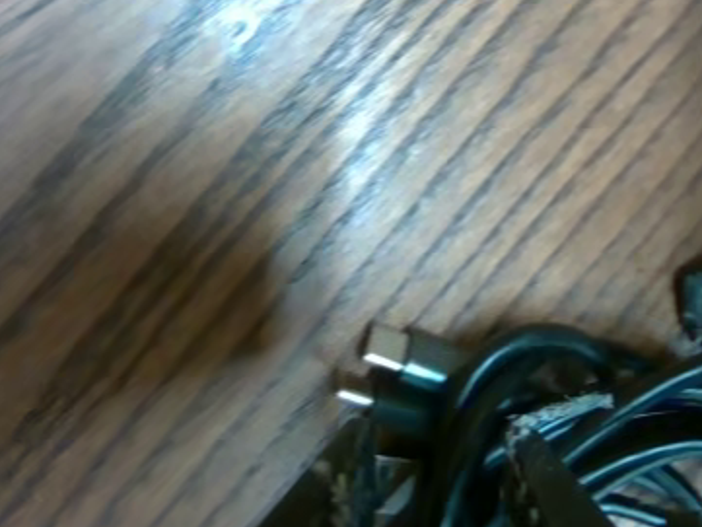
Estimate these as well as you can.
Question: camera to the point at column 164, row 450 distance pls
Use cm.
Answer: around 12 cm

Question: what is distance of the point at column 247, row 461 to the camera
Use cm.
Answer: around 12 cm

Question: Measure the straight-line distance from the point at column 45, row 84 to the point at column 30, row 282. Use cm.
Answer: around 3 cm

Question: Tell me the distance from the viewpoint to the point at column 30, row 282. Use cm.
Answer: around 11 cm

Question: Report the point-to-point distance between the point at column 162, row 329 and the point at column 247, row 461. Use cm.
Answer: around 3 cm

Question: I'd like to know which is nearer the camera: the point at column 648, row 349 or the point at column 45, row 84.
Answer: the point at column 45, row 84

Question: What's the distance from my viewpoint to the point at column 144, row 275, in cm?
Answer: around 11 cm

